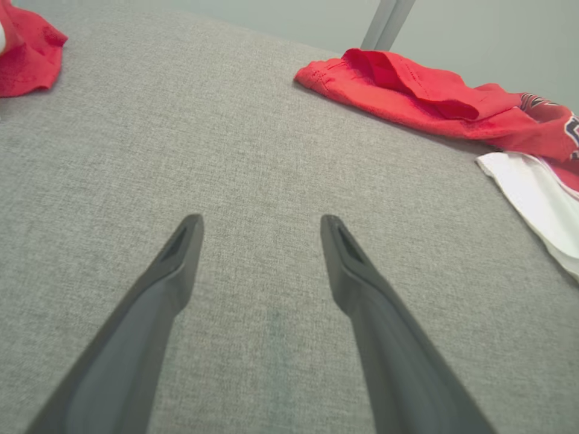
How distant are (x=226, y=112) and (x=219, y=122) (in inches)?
0.58

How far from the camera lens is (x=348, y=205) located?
193 millimetres

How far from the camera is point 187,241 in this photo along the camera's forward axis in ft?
0.288

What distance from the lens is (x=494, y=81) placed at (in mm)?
743

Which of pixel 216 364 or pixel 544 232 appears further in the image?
pixel 544 232

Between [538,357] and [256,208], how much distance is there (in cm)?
17.7

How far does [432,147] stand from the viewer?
26.6cm

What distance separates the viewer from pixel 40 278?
0.116 meters

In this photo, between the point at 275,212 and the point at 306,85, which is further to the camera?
the point at 306,85

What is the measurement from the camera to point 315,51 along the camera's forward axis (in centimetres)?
37.0

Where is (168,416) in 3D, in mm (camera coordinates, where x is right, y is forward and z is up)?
(-47, 109, -78)

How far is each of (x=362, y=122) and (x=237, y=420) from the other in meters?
0.233

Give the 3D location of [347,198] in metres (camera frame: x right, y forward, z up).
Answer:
(0.037, 0.196, 0.013)

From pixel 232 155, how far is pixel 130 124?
0.232 ft

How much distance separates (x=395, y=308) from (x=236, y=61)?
277 mm

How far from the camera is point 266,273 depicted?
5.94 inches

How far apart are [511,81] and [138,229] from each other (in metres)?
0.918

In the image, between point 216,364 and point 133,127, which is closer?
point 216,364

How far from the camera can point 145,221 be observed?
0.477ft

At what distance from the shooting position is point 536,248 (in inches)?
8.76

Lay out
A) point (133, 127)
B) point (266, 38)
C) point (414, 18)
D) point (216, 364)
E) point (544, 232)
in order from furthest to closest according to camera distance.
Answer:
point (414, 18)
point (266, 38)
point (544, 232)
point (133, 127)
point (216, 364)

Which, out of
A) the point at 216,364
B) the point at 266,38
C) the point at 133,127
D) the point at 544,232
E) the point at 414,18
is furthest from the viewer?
the point at 414,18

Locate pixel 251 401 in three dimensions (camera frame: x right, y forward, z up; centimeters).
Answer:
(-1.6, 12.1, -7.6)
